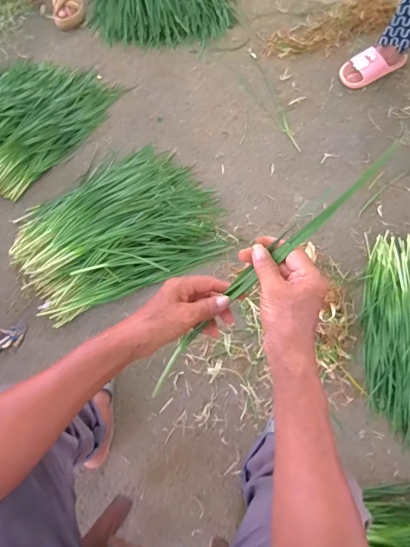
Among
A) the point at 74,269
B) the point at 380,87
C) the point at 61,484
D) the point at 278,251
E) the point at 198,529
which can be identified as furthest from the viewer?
the point at 380,87

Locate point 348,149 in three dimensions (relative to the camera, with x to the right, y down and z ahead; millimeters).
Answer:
(414, -356, 1097)

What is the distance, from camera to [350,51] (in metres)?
1.221

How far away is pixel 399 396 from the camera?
87.2 cm

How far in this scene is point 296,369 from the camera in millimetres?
369

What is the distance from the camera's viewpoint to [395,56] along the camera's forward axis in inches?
45.91

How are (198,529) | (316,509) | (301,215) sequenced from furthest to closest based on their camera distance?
(301,215)
(198,529)
(316,509)

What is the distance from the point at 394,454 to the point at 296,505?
2.089ft

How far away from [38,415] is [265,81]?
3.827 feet

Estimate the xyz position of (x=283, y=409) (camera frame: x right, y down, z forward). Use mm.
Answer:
(78, 135, 380)

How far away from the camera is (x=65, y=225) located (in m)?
0.942

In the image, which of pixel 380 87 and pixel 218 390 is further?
pixel 380 87

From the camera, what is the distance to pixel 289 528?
353 millimetres

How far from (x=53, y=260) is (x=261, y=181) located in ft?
1.968

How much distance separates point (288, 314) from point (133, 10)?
126.6 centimetres

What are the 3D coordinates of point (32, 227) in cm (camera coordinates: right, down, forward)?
(-43.1, -11.4, 95.2)

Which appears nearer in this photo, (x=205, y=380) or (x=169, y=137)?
(x=205, y=380)

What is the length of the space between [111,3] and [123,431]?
129.4 centimetres

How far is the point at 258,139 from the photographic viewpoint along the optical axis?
1130mm

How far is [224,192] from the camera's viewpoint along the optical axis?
1.078 metres

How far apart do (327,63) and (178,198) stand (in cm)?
67.4

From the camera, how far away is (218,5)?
4.168 ft

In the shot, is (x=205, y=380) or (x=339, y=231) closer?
(x=205, y=380)
